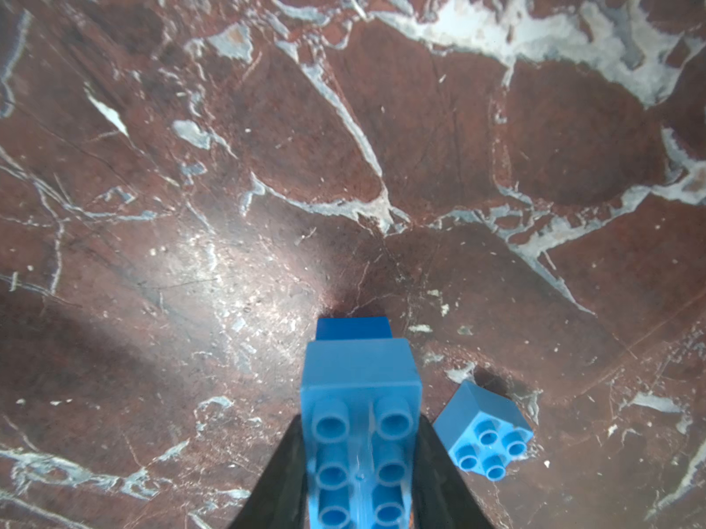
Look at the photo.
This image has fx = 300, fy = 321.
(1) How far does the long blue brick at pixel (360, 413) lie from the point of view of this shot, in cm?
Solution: About 7.9 cm.
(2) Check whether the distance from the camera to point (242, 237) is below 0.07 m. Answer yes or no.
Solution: No.
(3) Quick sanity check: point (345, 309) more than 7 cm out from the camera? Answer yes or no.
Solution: Yes.
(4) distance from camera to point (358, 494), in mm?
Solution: About 89 mm.
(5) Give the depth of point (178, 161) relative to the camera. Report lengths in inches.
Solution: About 4.3 in.
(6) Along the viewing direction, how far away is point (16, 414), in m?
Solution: About 0.146 m.
